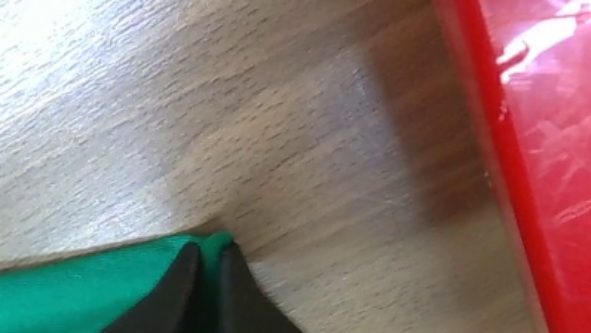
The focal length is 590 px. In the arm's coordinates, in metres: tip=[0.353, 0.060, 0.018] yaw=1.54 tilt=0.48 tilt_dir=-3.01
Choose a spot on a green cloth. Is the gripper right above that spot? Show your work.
Green cloth: pixel (37, 312)
Spot straight below the gripper: (212, 249)
Error right in the image ≈ -0.049 m
Error up in the image ≈ -0.020 m
Image right, in the arm's axes = (cos(yaw), sin(yaw)) = (cos(1.54), sin(1.54)) = (0.031, 1.000)
Image up, in the arm's axes = (-sin(yaw), cos(yaw)) = (-1.000, 0.031)
Move = error right × image right + error up × image up = -0.049 × (0.031, 1.000) + (-0.020) × (-1.000, 0.031) = (0.018, -0.050) m
Target = tip + move = (0.353, 0.060) + (0.018, -0.050) = (0.371, 0.010) m
Distance to move = √(0.018² + (-0.050)²) = 0.053 m
Lined up (within 0.02 m)? 0.053 ≥ 0.02, so no
